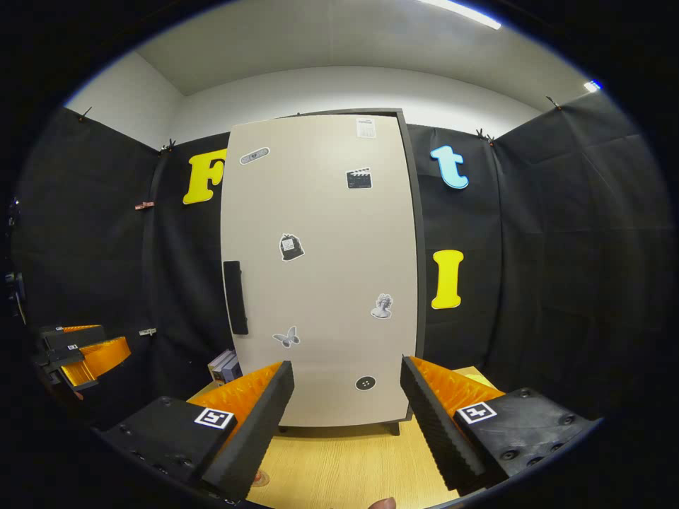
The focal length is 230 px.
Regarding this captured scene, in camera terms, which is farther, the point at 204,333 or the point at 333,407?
the point at 204,333

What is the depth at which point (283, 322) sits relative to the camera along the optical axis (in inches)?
14.95

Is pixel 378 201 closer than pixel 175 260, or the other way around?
pixel 378 201

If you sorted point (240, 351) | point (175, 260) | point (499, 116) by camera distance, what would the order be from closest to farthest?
point (240, 351), point (175, 260), point (499, 116)

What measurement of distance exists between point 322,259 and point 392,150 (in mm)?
275

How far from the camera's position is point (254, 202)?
37.6cm

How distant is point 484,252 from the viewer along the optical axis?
37.15 inches

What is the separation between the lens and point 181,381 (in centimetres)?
82.8

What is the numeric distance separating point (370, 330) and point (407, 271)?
0.139 meters

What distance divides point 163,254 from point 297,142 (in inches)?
36.15

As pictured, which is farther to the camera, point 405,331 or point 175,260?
point 175,260

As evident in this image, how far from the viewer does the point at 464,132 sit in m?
0.981

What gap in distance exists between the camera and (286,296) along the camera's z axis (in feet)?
1.251

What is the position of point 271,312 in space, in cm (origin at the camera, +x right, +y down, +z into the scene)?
(-12.0, 11.5, 37.8)

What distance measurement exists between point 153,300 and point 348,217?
1066 mm

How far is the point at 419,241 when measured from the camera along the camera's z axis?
0.390 metres

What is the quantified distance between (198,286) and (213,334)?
0.269 m

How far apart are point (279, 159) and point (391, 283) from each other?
33.1 centimetres

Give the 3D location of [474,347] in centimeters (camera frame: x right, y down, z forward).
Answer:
(70.5, 54.3, 93.8)

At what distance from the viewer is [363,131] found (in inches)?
15.50

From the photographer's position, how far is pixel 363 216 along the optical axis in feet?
1.288

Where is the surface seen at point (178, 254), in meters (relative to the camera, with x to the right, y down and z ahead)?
(-0.737, -0.003, 0.855)

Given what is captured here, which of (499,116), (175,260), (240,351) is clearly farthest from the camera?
(499,116)
